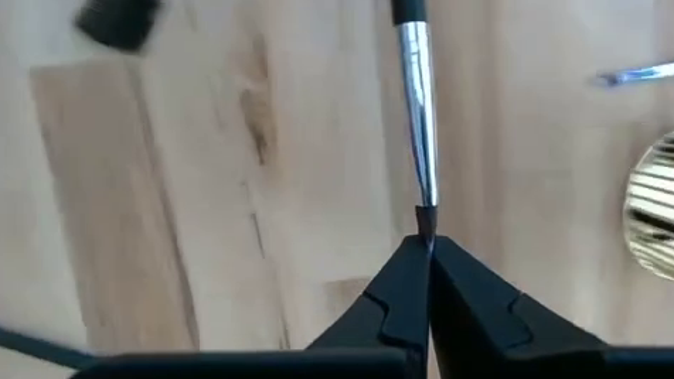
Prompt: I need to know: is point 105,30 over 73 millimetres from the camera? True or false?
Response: True

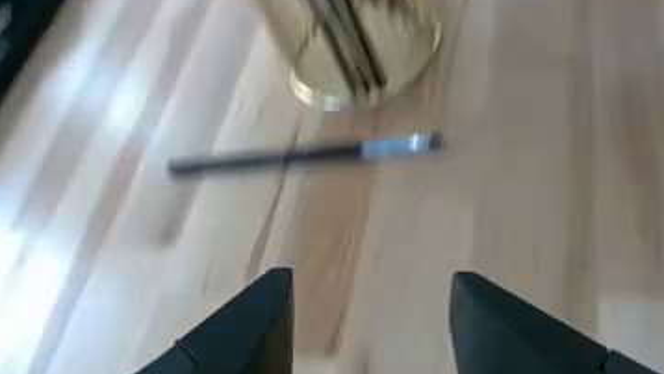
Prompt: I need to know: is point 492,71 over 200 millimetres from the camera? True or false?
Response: True

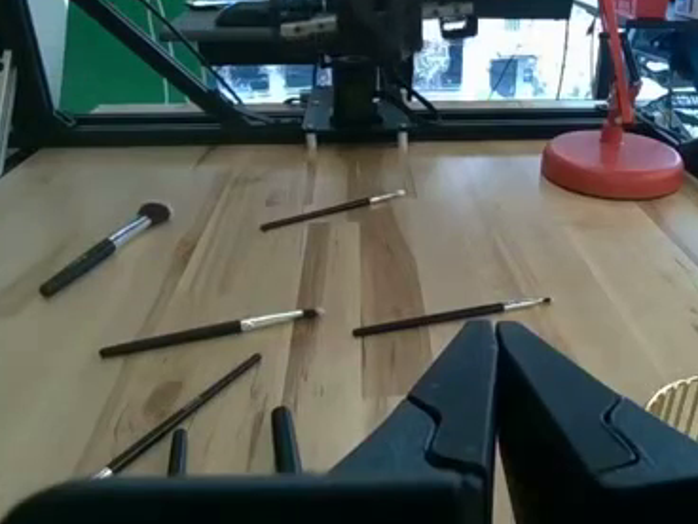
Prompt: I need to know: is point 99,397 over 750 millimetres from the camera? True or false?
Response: False

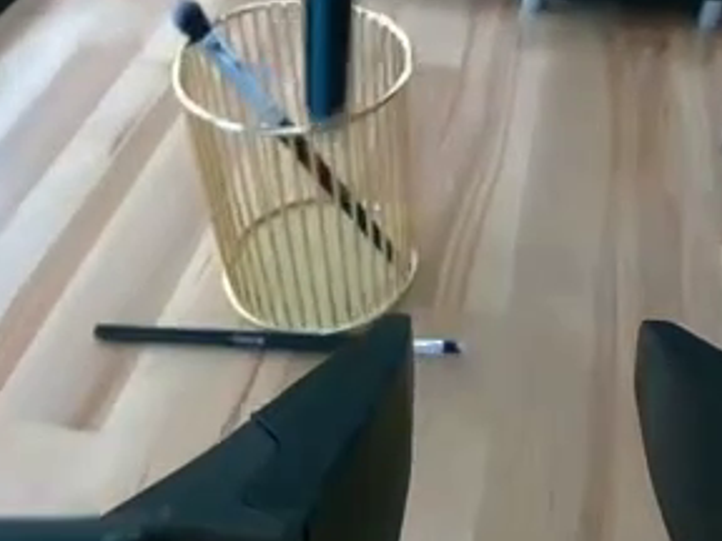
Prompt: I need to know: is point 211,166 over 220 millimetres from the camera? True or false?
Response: True

